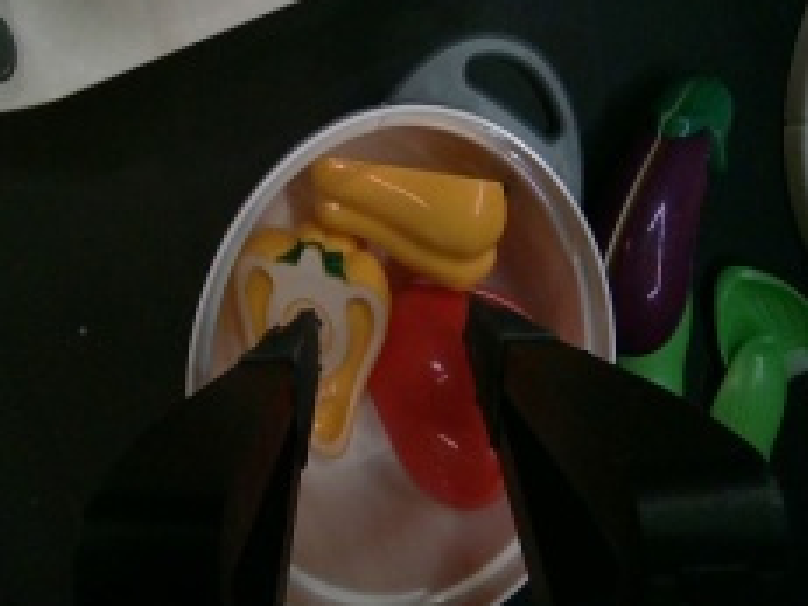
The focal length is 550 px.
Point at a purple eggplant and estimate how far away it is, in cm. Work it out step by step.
Pixel: (652, 246)
Endpoints: (623, 206), (697, 225)
Size in pixels = sqrt((697 - 623)^2 + (225 - 206)^2) = 76 px
Physical size ≈ 2.8 cm
Distance from the camera = focal length * physical size / size in pixels = 550 * 2.8 / 76 = 20.3 cm
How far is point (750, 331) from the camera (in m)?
0.225
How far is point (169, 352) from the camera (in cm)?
19.0
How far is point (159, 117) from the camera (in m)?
0.179
